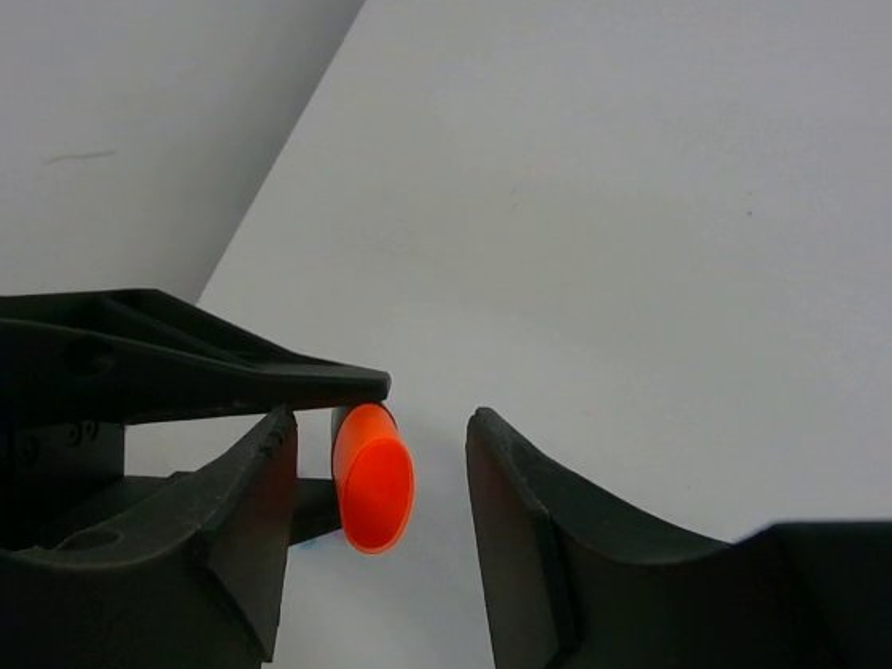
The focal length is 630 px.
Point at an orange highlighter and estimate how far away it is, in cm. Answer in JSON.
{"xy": [373, 467], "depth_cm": 13.6}
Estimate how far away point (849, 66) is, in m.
0.410
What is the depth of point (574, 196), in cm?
49.6
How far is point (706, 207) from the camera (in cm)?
43.0
